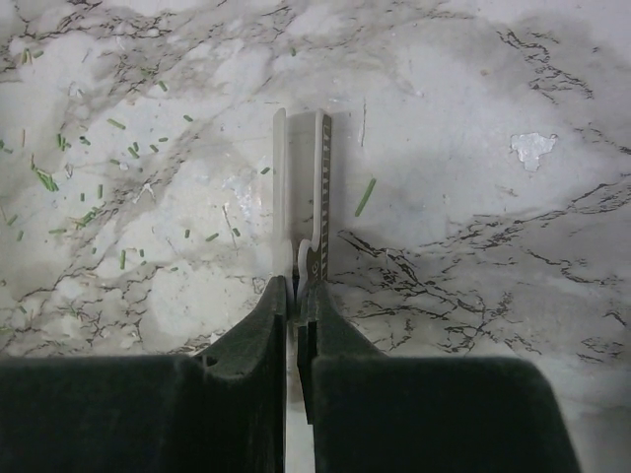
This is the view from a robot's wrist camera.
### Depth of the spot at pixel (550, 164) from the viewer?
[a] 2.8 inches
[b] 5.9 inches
[b] 5.9 inches

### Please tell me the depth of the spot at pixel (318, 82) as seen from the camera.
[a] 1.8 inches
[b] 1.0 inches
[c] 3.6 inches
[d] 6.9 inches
[d] 6.9 inches

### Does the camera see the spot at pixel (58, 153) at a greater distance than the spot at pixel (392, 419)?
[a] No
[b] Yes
[b] Yes

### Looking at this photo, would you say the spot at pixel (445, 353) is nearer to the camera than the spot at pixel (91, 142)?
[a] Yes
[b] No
[a] Yes

